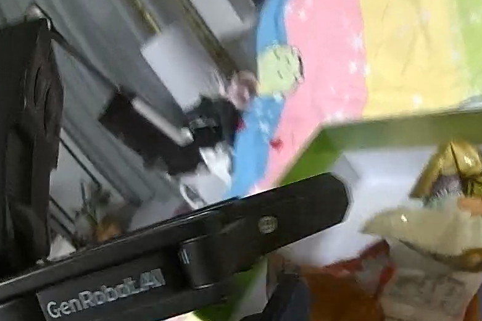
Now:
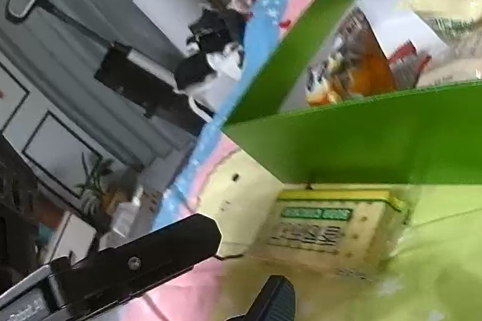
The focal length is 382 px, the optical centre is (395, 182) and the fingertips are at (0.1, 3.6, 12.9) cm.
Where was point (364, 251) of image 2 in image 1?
out of view
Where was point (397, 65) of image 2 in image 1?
[363, 272]
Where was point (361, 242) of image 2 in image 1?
out of view
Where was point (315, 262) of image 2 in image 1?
out of view
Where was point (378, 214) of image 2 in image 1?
out of view
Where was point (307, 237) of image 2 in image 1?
out of view
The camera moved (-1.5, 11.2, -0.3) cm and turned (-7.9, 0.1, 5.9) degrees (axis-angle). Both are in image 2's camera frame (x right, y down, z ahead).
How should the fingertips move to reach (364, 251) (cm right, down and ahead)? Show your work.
In image 1: out of view, so can't triangulate
Depth: about 19.6 cm
Right of the camera = (x - centre x) * depth / focal length = (364 - 395) * 19.6 / 382 = -1.6 cm
Down from the camera = (y - centre y) * depth / focal length = (251 - 182) * 19.6 / 382 = 3.5 cm
From the fingertips = (right, down, depth) - fingertips = (-1.6, 3.5, 19.6) - (0.1, 3.6, 12.9) = (-1.7, -0.1, 6.7) cm
Between the fingers? no
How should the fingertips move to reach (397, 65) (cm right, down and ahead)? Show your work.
In image 1: (363, 272)
Lens distortion: small
Corrected for the turn = (363, 272) rotated by (7.9, -0.1, -5.9) degrees = (370, 221)
Disparity in y = 221 - 65 = 156 px
Pixels from centre = 221 - 182 = 39 px
Depth = (focal length * move down - pixels from centre * move ahead) / disparity = (382 * 11.2 - 39 * (-0.3)) / 156 = (4278.4 - (-11.7)) / 156 = 4290.1 / 156 = 27.5 cm
Right of the camera: about 0.1 cm
Down from the camera: about -8.7 cm
From the fingertips = (right, down, depth) - fingertips = (0.1, -8.7, 27.5) - (0.1, 3.6, 12.9) = (0.0, -12.3, 14.6) cm
Between the fingers? no
